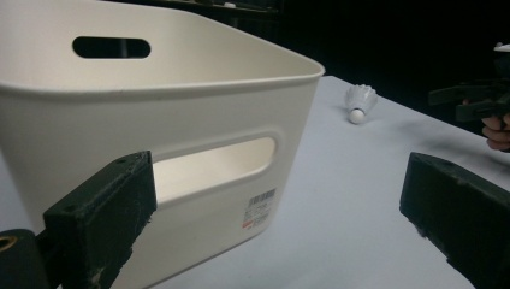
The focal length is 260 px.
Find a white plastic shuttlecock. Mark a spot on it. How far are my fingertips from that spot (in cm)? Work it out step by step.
Where the fingertips would meet: at (278, 159), depth ~ 11.2 cm
White plastic shuttlecock: at (360, 94), depth ~ 50.4 cm
Forward = object depth - fingertip depth = 50.4 - 11.2 = 39.2 cm
Right of the fingertips ~ 19.6 cm
Down from the fingertips ~ -10.3 cm
Distance = sqrt(forward**2 + right**2 + down**2) = sqrt(39.2**2 + 19.6**2 + (-10.3)**2) = 45.0 cm
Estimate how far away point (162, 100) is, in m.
0.10
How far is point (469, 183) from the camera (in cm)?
6.6
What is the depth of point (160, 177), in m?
0.27
